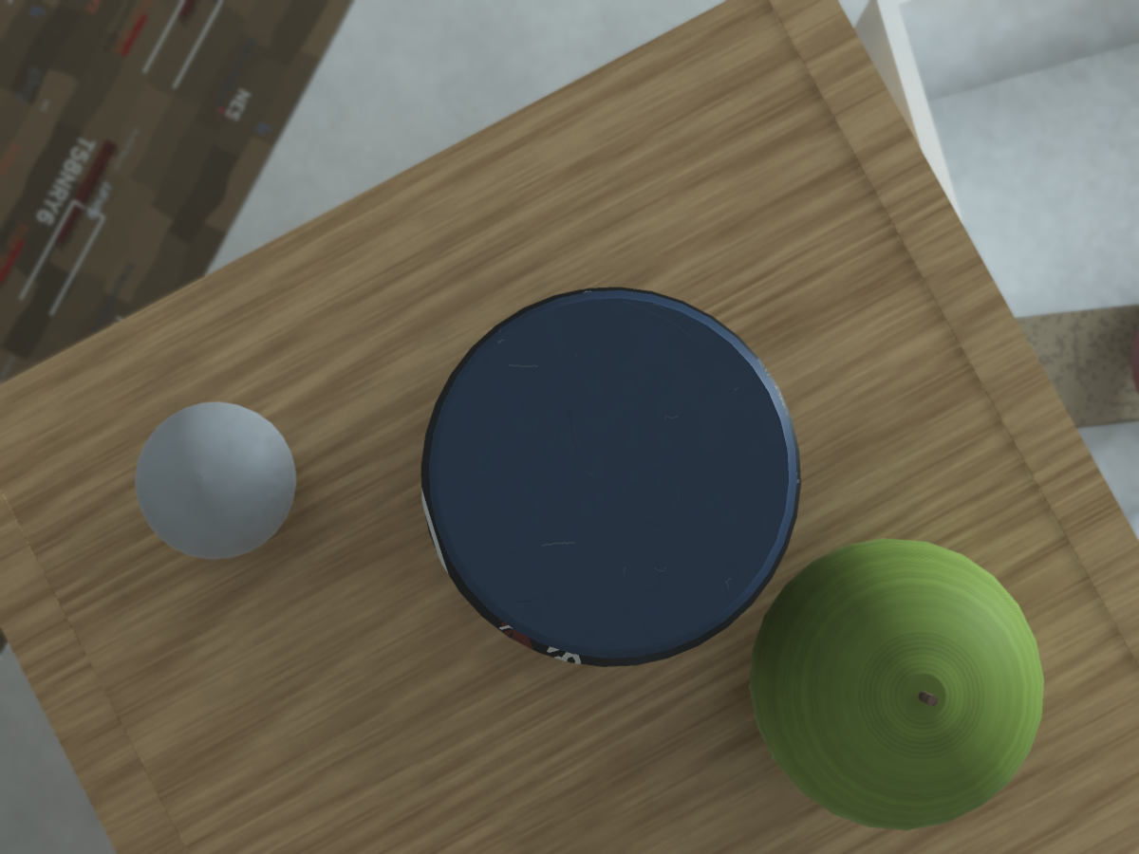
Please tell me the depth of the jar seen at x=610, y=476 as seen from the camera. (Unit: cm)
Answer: 34.5 cm.
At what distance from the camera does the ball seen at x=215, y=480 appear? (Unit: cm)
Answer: The depth is 41.8 cm.
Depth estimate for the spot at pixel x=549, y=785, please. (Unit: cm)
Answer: It's 45.5 cm away.
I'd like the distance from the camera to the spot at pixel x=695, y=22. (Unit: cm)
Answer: Somewhere near 46.8 cm.
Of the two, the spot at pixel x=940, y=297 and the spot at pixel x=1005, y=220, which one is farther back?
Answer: My answer is the spot at pixel x=1005, y=220.
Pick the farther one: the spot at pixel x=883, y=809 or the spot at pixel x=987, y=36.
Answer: The spot at pixel x=987, y=36 is the more distant one.
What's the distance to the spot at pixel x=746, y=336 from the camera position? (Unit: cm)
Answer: I'd estimate 46.3 cm.
